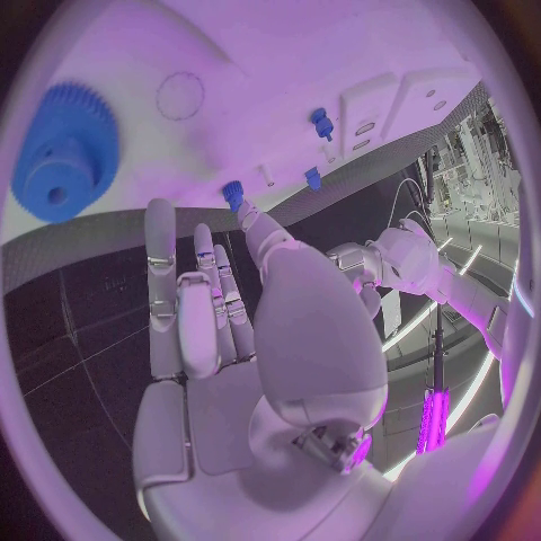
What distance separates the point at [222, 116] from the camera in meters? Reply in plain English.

From where the picture was taken, the point at [222, 116] is about 0.070 m away.

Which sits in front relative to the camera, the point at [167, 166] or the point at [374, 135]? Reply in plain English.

Of the point at [167, 166] and the point at [374, 135], the shallower in depth is the point at [167, 166].

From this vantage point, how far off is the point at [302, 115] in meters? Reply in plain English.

The image puts the point at [302, 115] at a depth of 0.092 m.

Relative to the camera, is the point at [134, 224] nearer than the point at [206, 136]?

No

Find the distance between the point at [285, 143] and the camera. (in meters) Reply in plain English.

The depth at the point at [285, 143] is 0.121 m.

